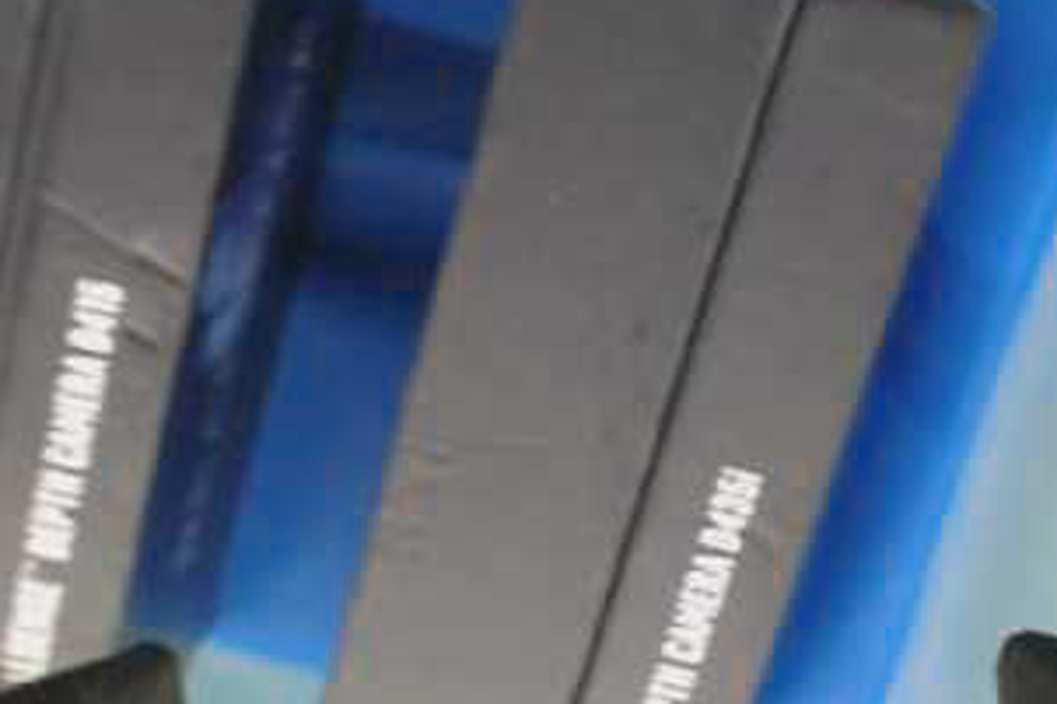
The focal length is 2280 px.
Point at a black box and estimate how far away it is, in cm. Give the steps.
Position in the image: (656, 8)
Endpoints: (404, 410), (643, 480)
Size in the image = √((643 - 404)² + (480 - 410)²) = 249 px
Physical size ≈ 3.0 cm
Distance from the camera = focal length · physical size / size in the image = 2280 · 3.0 / 249 = 27.5 cm
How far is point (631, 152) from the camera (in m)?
0.261
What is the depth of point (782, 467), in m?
0.272
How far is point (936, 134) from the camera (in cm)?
25.7
